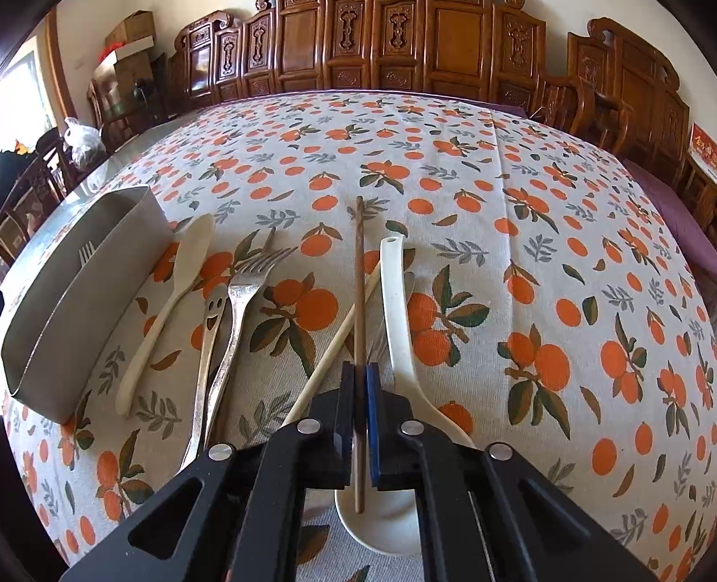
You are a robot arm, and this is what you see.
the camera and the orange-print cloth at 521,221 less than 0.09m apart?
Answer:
Nope
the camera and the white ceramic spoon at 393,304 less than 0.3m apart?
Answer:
Yep
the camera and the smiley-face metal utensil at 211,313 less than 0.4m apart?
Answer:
Yep
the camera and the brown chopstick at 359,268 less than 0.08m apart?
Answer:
Nope
